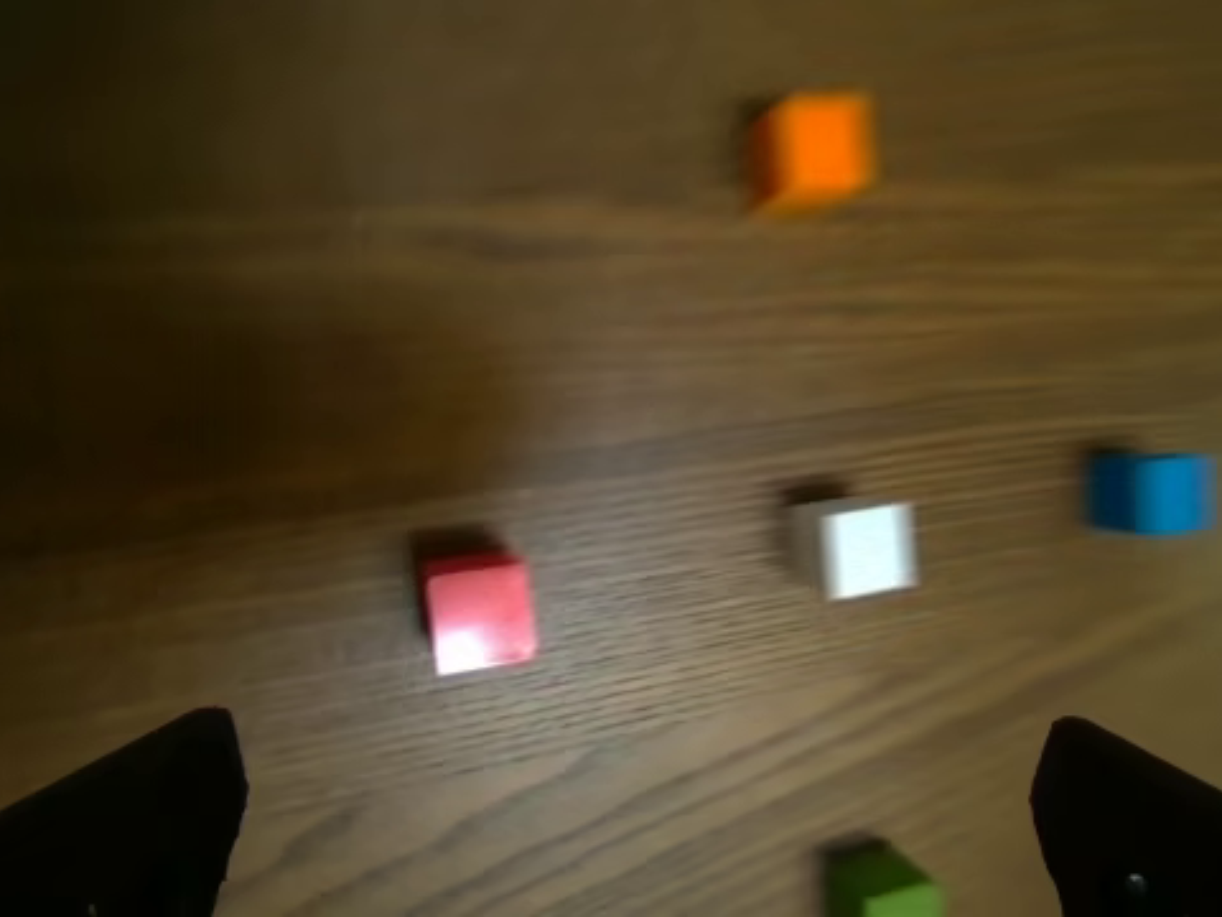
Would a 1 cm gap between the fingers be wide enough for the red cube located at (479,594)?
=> nope
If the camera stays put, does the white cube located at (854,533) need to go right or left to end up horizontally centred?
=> left
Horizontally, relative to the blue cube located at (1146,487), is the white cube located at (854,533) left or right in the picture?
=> left
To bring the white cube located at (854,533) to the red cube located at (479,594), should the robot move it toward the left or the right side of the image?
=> left
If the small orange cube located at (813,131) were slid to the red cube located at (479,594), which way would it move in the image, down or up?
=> down
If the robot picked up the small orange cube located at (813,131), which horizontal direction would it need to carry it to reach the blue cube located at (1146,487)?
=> right
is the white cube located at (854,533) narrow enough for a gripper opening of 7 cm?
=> yep
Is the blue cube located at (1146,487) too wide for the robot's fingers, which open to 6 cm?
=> nope
